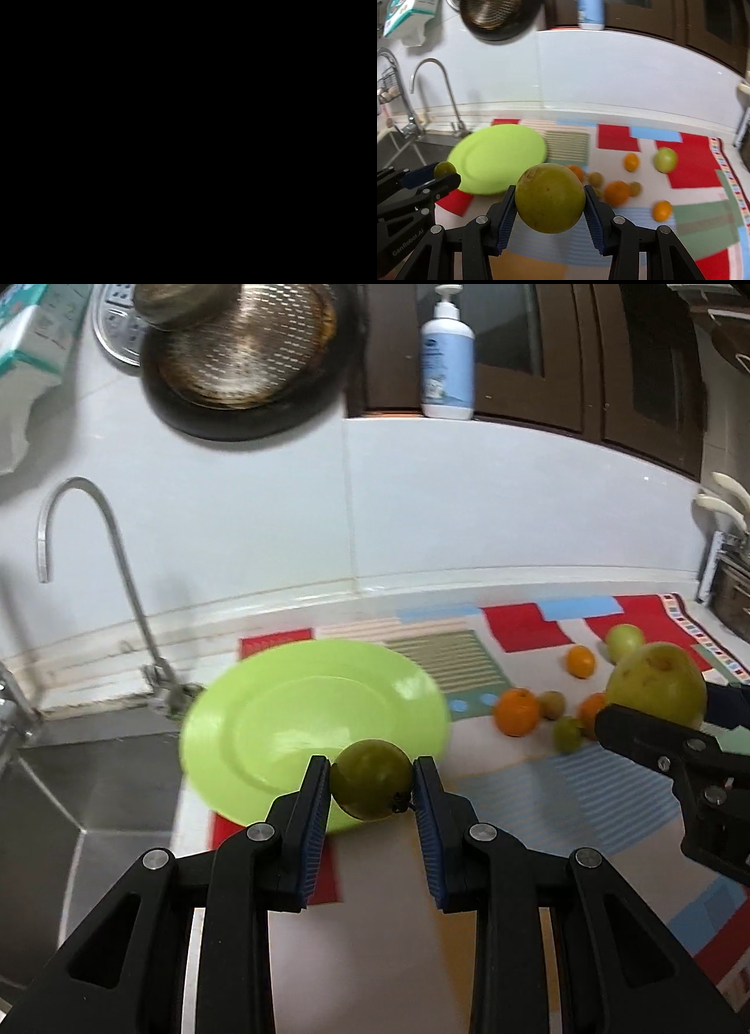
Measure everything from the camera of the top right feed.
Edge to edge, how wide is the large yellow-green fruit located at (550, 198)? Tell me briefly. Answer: Probably around 0.044m.
